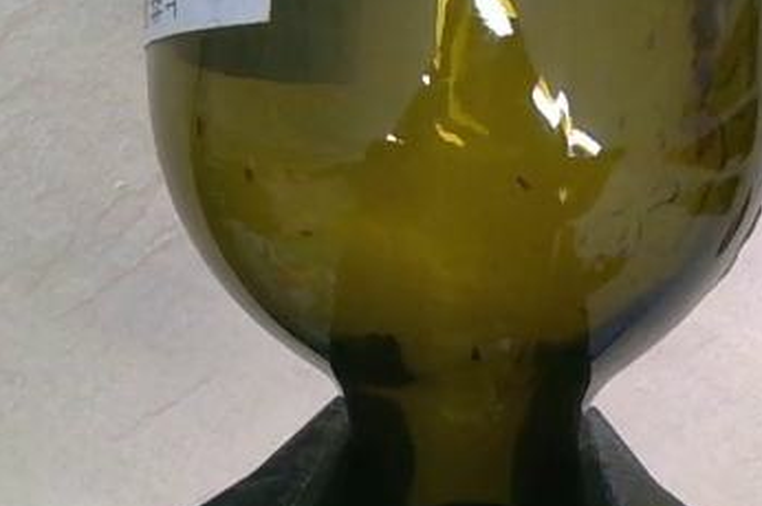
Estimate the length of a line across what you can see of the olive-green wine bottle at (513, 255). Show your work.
True size ≈ 6.0 cm
Edges: (203, 255), (734, 255)
Apparent size = 734 − 203 = 531 px
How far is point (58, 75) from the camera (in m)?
0.196
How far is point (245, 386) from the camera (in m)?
0.231
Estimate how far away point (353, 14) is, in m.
0.088
